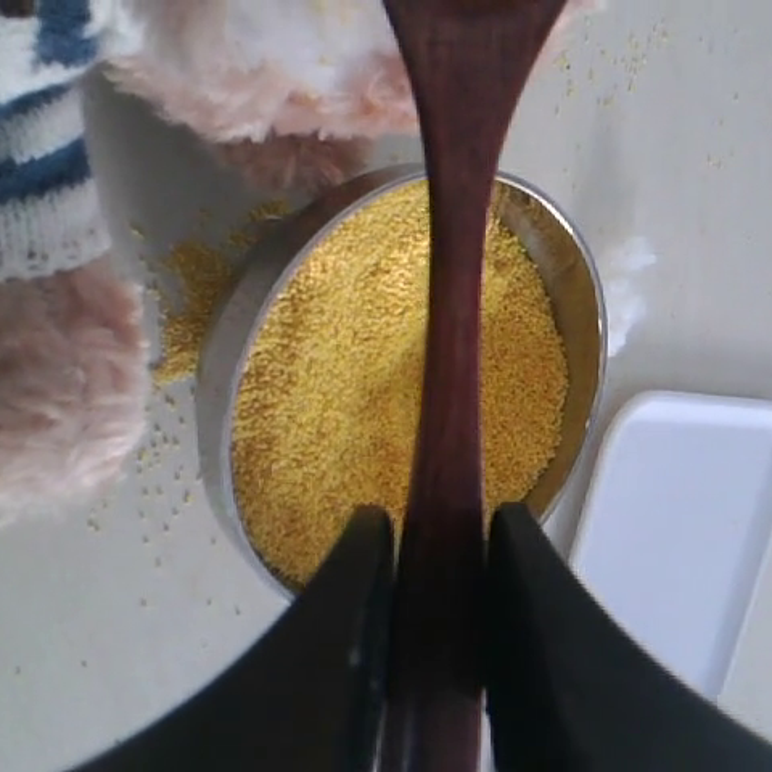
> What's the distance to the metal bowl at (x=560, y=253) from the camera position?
259 mm
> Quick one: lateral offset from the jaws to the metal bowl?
Right 41 mm
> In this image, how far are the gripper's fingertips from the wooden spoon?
73 mm
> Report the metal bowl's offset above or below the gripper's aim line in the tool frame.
Up 12 mm
